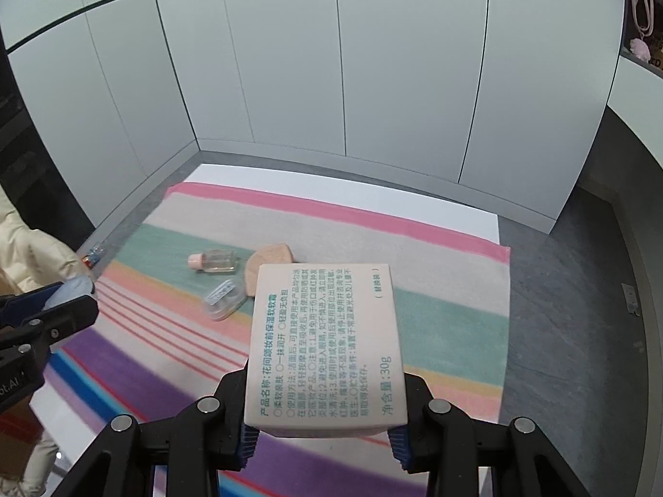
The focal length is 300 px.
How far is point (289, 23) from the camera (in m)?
0.770
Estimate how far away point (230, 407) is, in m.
0.079
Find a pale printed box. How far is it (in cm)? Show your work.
Pixel: (324, 345)
Edges: (249, 350), (400, 350)
Span in pixels = 400 - 249 = 151 px
Real span ~ 4.1 cm
Distance = focal length * real span / span in pixels = 300 * 4.1 / 151 = 8.1 cm
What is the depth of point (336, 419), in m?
0.067
